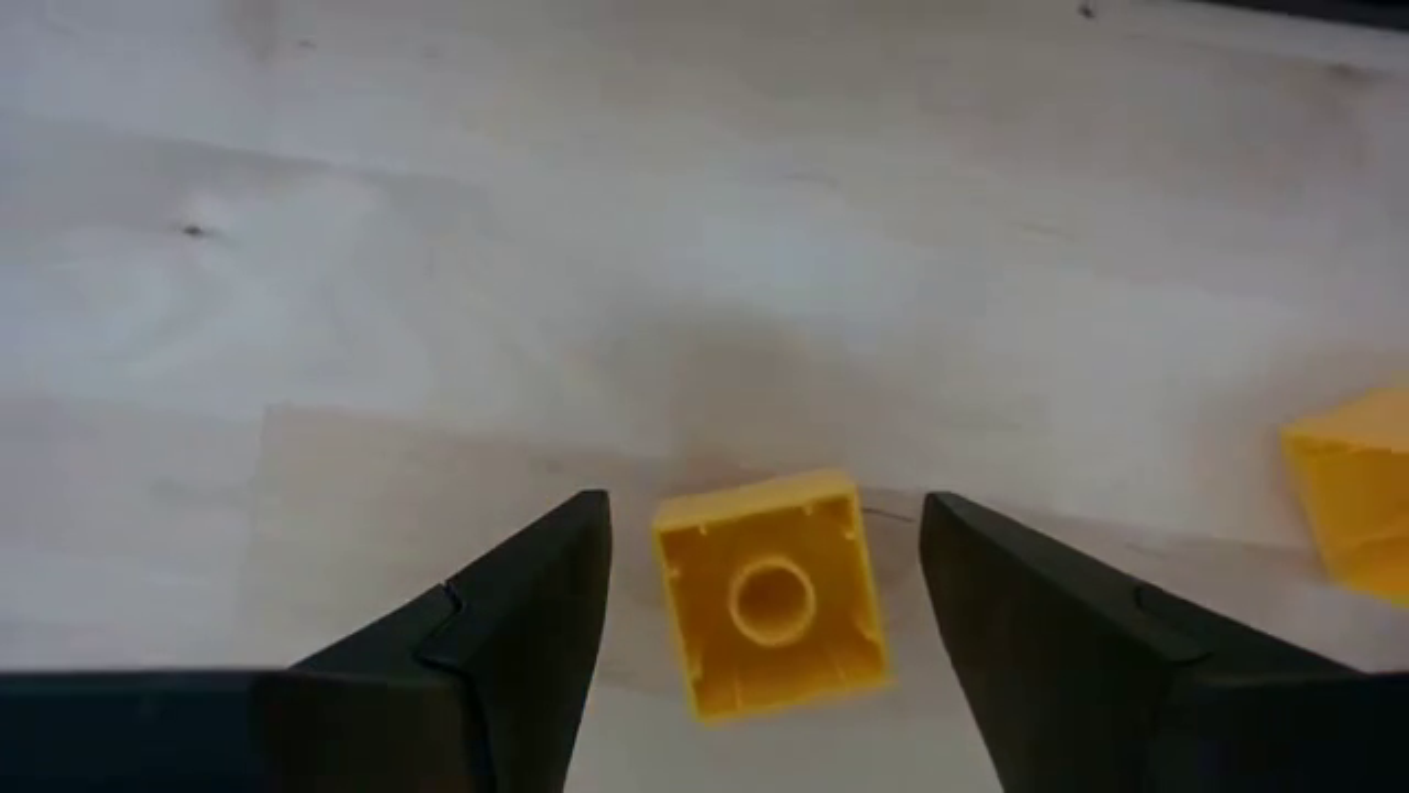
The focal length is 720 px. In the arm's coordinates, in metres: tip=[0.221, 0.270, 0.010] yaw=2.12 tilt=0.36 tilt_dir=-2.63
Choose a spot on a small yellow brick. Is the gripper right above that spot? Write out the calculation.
Small yellow brick: at (769, 595)
Spot straight below the gripper: (774, 527)
Gap right in the picture: about 0.000 m
Gap up in the picture: about -0.012 m
Picture right, in the arm's axes = (cos(yaw), sin(yaw)) = (cos(2.12), sin(2.12)) = (-0.522, 0.853)
Picture up, in the arm's axes = (-sin(yaw), cos(yaw)) = (-0.853, -0.522)
Move = gap right * picture right + gap up * picture up = 0.000 * (-0.522, 0.853) + (-0.012) * (-0.853, -0.522) = (0.010, 0.006) m
Goal = tip + move = (0.221, 0.270) + (0.010, 0.006) = (0.231, 0.276) m
Length of the move = sqrt(0.010^2 + 0.006^2) = 0.012 m
Lined up (within 0.02 m)? 0.012 < 0.02, so yes
